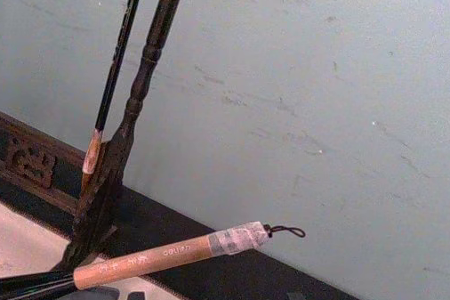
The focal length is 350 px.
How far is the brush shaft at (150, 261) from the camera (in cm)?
20.4
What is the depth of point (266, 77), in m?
0.40
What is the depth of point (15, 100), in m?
0.50
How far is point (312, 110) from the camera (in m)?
0.40
